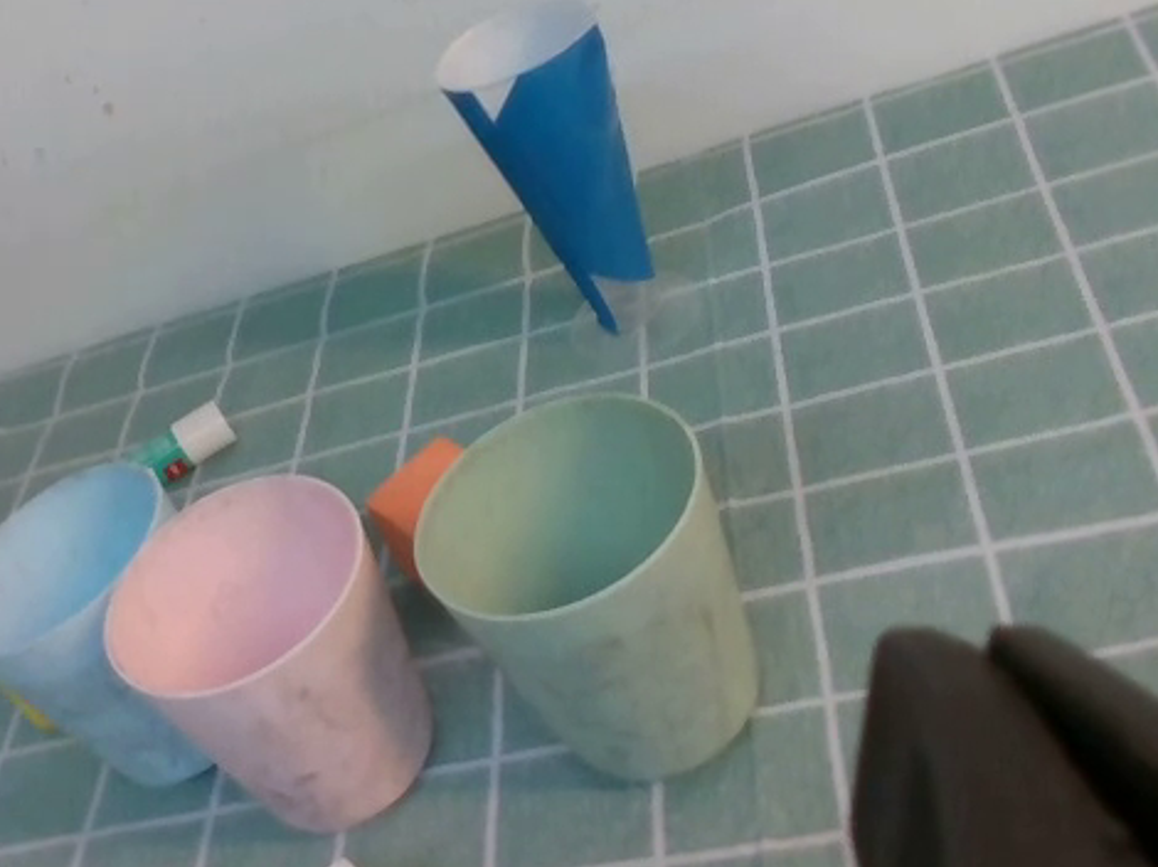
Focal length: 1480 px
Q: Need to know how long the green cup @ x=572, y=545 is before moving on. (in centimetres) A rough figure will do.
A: About 10 centimetres.
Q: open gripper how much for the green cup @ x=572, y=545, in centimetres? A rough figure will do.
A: I'd estimate 7 centimetres.
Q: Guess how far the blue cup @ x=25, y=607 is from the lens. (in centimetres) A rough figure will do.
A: Its depth is about 47 centimetres.
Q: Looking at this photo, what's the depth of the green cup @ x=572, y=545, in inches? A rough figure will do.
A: It's about 16 inches away.
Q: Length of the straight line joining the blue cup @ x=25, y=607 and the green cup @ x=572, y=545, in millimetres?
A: Looks like 177 millimetres.
